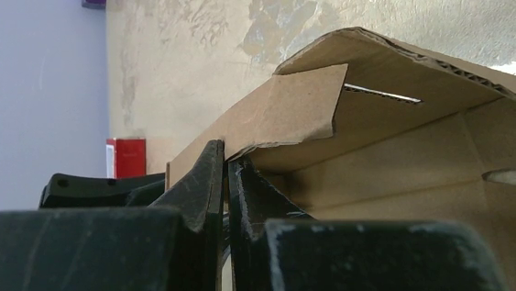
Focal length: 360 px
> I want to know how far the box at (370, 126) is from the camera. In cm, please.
15.5 cm.
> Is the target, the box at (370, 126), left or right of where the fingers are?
Right.
